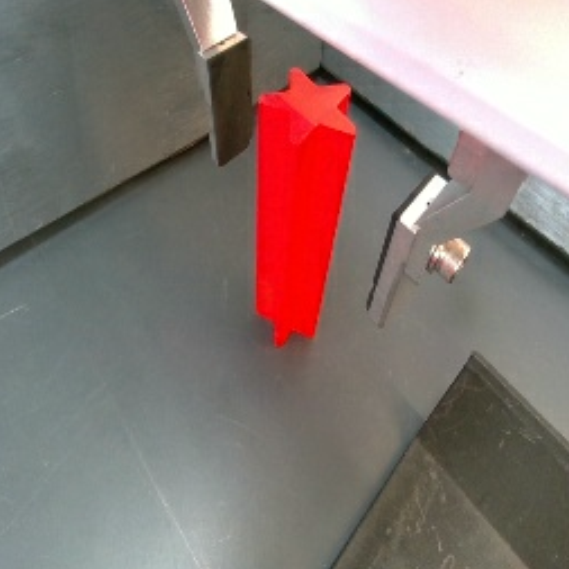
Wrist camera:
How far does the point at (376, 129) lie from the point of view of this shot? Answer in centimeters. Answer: Approximately 29.4 centimeters.
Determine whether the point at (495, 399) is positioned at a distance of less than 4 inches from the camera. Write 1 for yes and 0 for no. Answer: 0
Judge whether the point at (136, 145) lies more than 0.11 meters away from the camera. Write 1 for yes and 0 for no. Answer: 1
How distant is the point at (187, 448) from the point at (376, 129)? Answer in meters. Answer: Approximately 0.236 meters.
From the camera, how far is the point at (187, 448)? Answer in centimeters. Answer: Approximately 16.5 centimeters.
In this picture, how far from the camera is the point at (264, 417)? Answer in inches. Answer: Approximately 6.9 inches.
